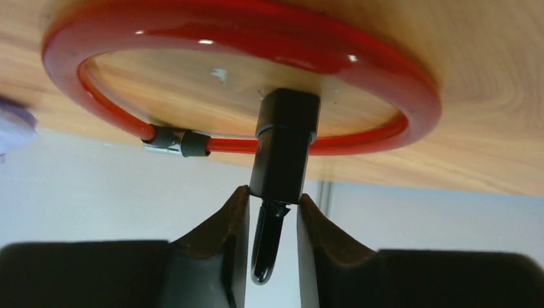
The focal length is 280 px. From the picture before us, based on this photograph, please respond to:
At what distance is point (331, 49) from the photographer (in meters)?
0.065

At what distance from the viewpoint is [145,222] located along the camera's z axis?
0.537 meters

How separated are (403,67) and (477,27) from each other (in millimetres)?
17

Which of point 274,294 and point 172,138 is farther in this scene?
point 274,294

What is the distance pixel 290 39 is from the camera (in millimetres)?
63

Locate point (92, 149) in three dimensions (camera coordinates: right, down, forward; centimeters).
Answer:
(-32.8, -1.4, 48.9)

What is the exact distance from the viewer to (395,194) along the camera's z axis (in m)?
0.590

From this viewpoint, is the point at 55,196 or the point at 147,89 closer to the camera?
the point at 147,89

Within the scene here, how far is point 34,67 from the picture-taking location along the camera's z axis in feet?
0.449

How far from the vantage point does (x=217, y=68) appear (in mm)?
106

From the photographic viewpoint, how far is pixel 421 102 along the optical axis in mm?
87

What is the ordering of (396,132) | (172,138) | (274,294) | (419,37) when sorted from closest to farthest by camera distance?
(419,37)
(396,132)
(172,138)
(274,294)

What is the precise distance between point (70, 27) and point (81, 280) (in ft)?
0.239

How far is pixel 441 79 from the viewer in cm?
8.8

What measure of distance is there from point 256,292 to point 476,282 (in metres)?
0.716

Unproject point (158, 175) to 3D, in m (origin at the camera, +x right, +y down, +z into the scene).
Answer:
(-0.236, 0.037, 0.550)

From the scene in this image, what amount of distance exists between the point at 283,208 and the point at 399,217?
1.753ft

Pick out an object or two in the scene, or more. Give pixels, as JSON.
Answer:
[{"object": "red cable lock", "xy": [244, 38]}]
